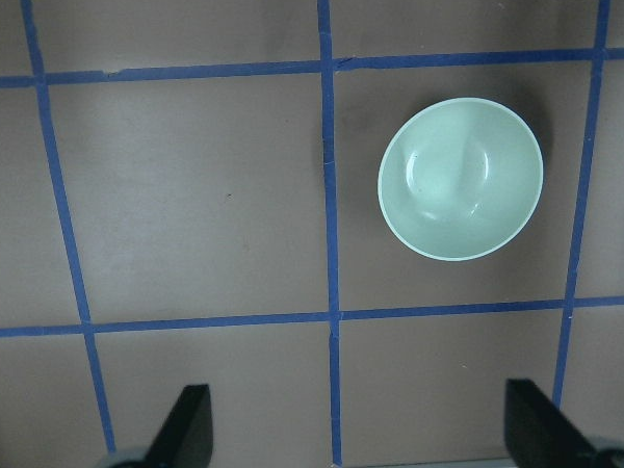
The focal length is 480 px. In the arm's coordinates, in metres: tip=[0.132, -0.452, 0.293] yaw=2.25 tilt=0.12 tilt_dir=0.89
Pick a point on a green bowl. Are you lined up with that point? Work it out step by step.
Green bowl: at (461, 177)
Going straight down, the gripper lands at: (324, 209)
Offset right in the picture ≈ 0.124 m
Offset up in the picture ≈ 0.028 m
Picture right, in the arm's axes = (cos(yaw), sin(yaw)) = (cos(2.25), sin(2.25)) = (-0.628, 0.778)
Picture up, in the arm's axes = (-sin(yaw), cos(yaw)) = (-0.778, -0.628)
Move = offset right × picture right + offset up × picture up = 0.124 × (-0.628, 0.778) + 0.028 × (-0.778, -0.628) = (-0.100, 0.079) m
Target = tip + move = (0.132, -0.452) + (-0.100, 0.079) = (0.032, -0.373) m
Distance to move = √((-0.100)² + 0.079²) = 0.127 m
Lined up (within 0.02 m)? 0.127 ≥ 0.02, so no
